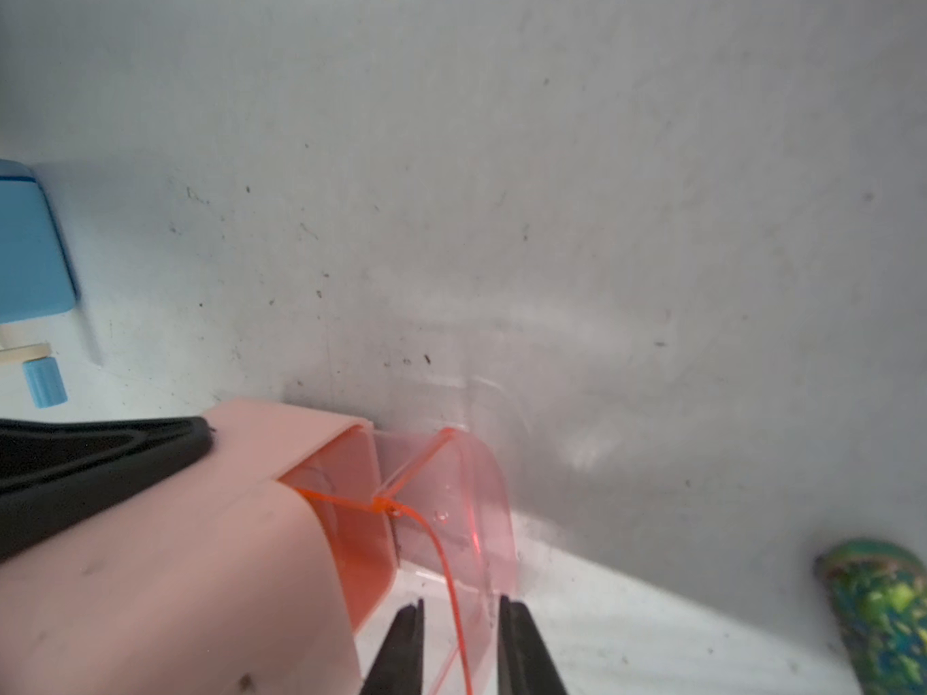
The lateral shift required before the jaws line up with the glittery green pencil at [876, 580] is 7 centimetres right.
